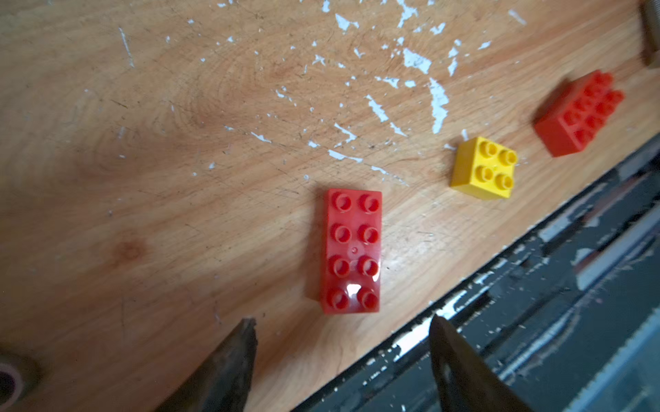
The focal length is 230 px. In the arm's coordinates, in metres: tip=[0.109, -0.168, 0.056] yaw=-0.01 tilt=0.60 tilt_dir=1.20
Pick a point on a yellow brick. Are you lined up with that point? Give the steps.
Yellow brick: pixel (486, 162)
Going straight down, the gripper lands at: (322, 308)
Error right in the image ≈ 0.107 m
Error up in the image ≈ 0.077 m
Image right, in the arm's axes = (cos(yaw), sin(yaw)) = (cos(-0.01), sin(-0.01)) = (1.000, -0.010)
Image up, in the arm's axes = (-sin(yaw), cos(yaw)) = (0.010, 1.000)
Move = error right × image right + error up × image up = 0.107 × (1.000, -0.010) + 0.077 × (0.010, 1.000) = (0.108, 0.076) m
Goal = tip + move = (0.109, -0.168) + (0.108, 0.076) = (0.217, -0.092) m
Length of the move = √(0.108² + 0.076²) = 0.132 m
Lined up (within 0.02 m)? 0.132 ≥ 0.02, so no
